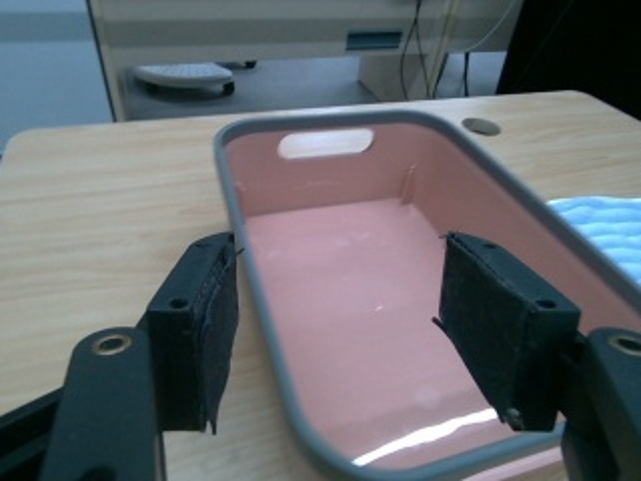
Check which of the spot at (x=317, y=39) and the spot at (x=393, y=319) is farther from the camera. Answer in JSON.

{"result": "spot at (x=317, y=39)"}

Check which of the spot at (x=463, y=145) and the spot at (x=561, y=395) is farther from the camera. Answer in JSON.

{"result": "spot at (x=463, y=145)"}

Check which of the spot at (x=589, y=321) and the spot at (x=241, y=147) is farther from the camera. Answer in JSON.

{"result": "spot at (x=241, y=147)"}

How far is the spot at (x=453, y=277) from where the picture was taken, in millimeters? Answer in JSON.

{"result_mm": 97}

